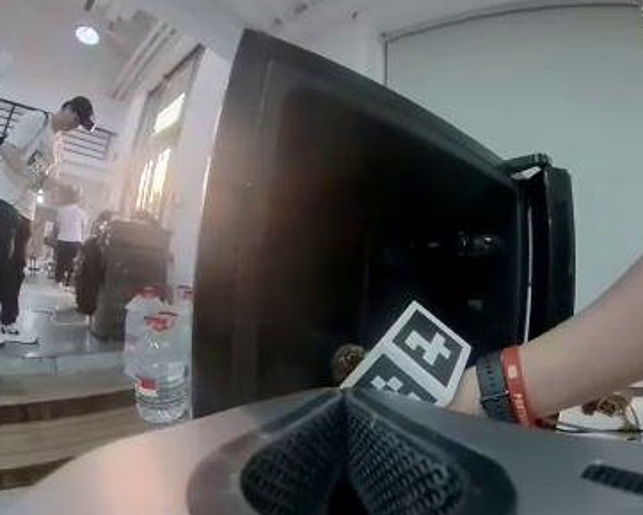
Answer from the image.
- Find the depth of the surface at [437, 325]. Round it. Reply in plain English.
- Maybe 0.2m.
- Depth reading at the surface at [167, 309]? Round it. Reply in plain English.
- Approximately 1.5m.
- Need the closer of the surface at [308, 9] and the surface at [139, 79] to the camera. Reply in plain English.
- Closer: the surface at [308, 9]
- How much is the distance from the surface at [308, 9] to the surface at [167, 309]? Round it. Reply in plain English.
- About 2.6m, straight-line.
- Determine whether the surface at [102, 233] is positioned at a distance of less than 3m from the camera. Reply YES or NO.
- YES
